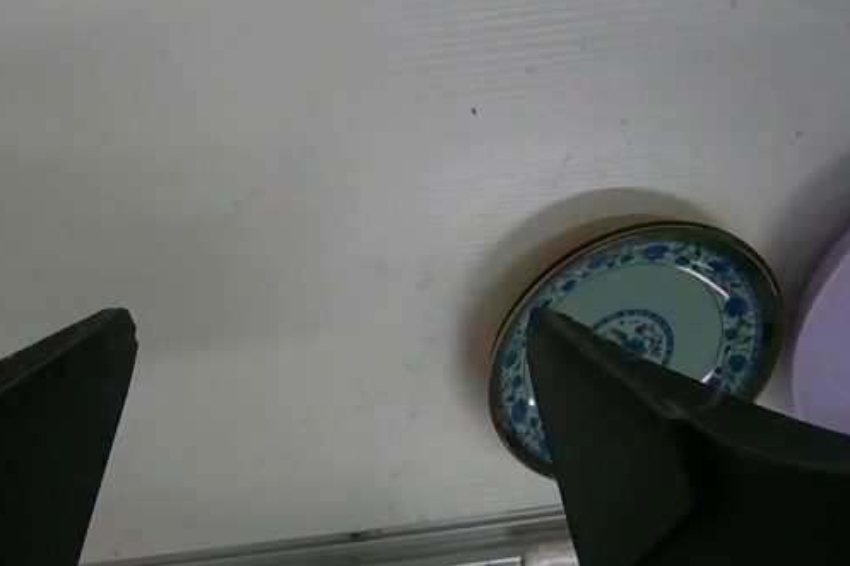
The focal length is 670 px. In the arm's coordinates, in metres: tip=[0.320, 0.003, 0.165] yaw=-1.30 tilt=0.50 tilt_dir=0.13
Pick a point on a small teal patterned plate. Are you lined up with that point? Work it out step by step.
Small teal patterned plate: at (676, 291)
Going straight down, the gripper lands at: (312, 154)
Offset right in the picture ≈ 0.176 m
Offset up in the picture ≈ -0.073 m
Picture right, in the arm's axes = (cos(yaw), sin(yaw)) = (cos(-1.30), sin(-1.30)) = (0.267, -0.964)
Picture up, in the arm's axes = (-sin(yaw), cos(yaw)) = (0.964, 0.267)
Move = offset right · picture right + offset up · picture up = 0.176 · (0.267, -0.964) + (-0.073) · (0.964, 0.267) = (-0.023, -0.189) m
New position = tip + move = (0.320, 0.003) + (-0.023, -0.189) = (0.297, -0.186) m
Length of the move = √((-0.023)² + (-0.189)²) = 0.190 m
Lined up (within 0.02 m)? 0.190 ≥ 0.02, so no
